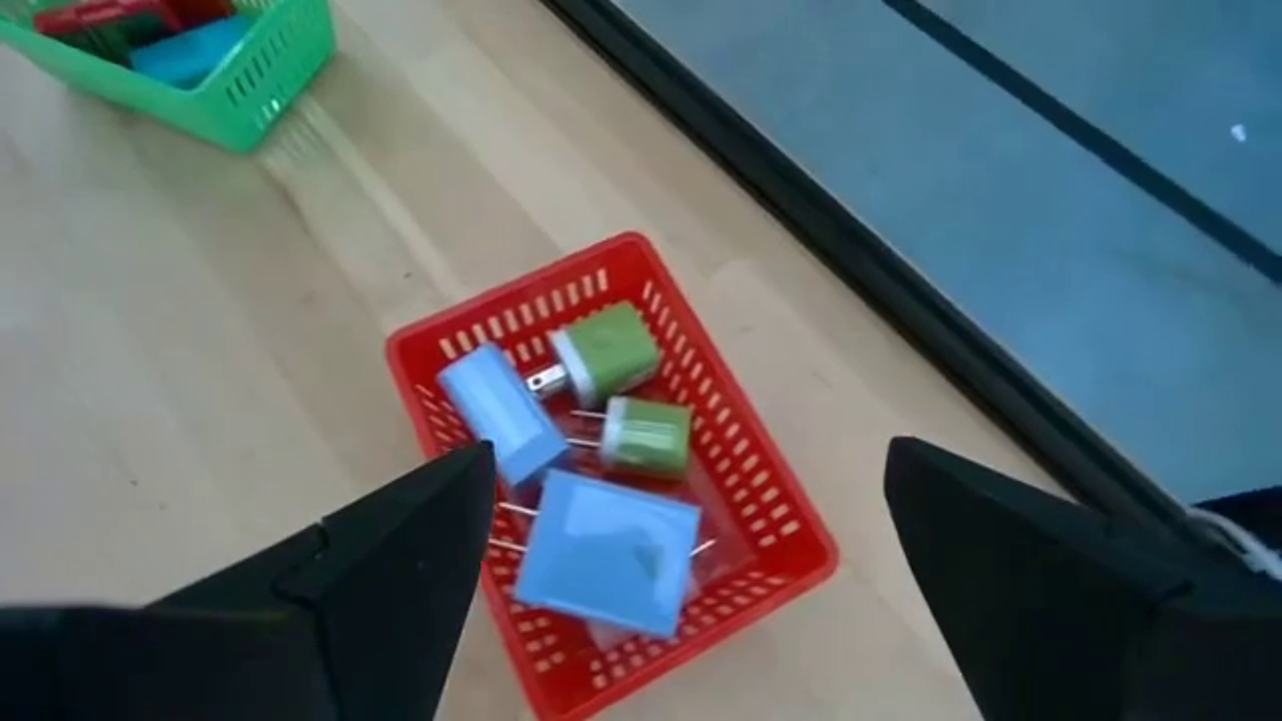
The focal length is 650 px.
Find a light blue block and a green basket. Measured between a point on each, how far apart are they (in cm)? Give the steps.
Light blue block: pixel (611, 533), depth ≈ 22.3 cm
Green basket: pixel (229, 111), depth ≈ 32.1 cm
Gap in the image plane ≈ 26.7 cm
Depth gap = 32.1 - 22.3 = 9.8 cm
Total distance = sqrt(gap in the image plane^2 + depth gap^2) = sqrt(26.7^2 + 9.8^2) = 28.4 cm
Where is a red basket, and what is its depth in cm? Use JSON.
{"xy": [772, 557], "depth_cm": 25.9}
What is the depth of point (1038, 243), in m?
1.348
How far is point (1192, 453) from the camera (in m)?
1.184
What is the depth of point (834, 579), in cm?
27.6
